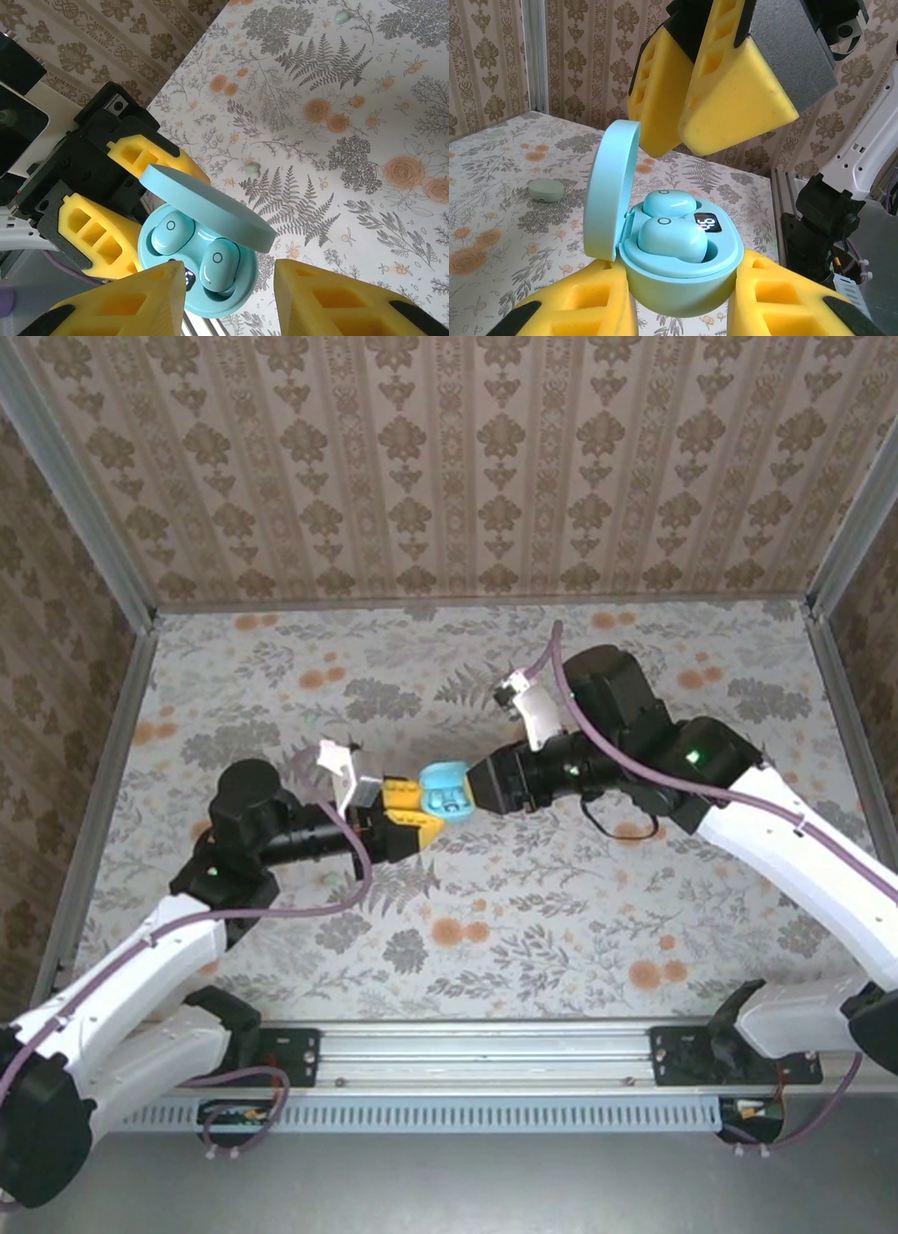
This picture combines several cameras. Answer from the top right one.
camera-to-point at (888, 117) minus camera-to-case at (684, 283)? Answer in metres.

Roughly 0.286 meters.

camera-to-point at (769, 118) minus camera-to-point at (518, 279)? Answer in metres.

Roughly -0.255 meters.

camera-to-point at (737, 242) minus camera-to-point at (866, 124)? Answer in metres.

Roughly -0.290 meters.

